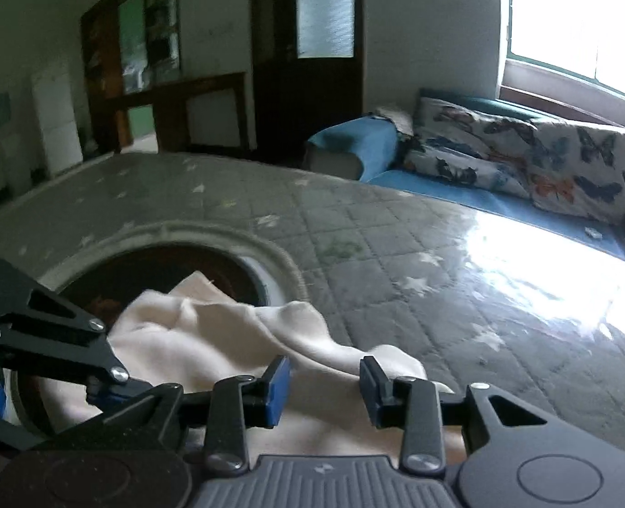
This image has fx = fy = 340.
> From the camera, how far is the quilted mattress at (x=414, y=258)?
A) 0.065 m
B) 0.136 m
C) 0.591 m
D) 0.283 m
D
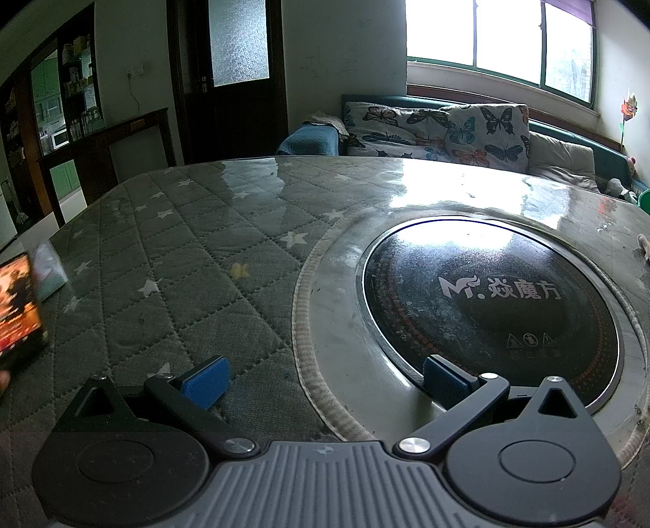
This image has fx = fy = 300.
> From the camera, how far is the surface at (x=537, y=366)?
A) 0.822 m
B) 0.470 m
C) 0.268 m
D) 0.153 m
D
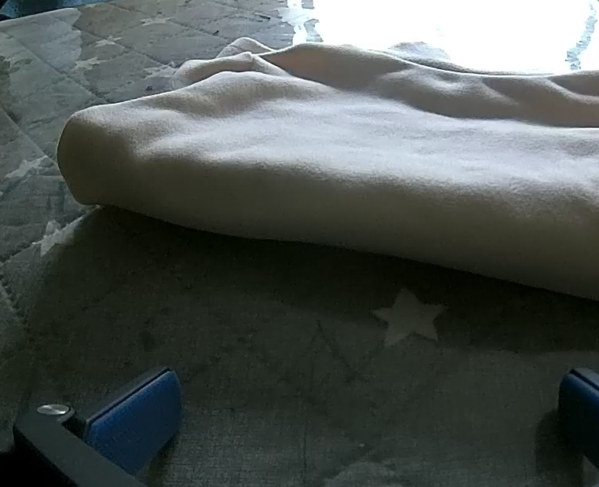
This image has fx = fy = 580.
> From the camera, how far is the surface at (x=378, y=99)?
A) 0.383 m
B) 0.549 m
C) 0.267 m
C
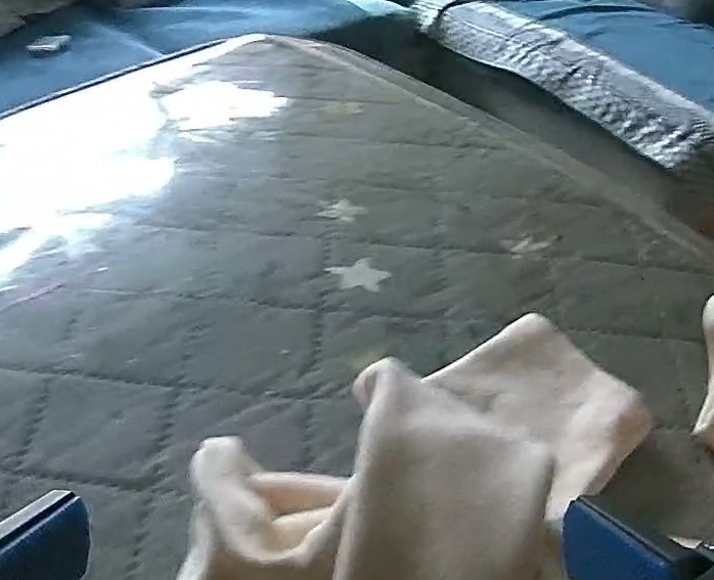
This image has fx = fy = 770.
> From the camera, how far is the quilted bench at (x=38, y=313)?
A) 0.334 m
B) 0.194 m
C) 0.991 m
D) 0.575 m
A
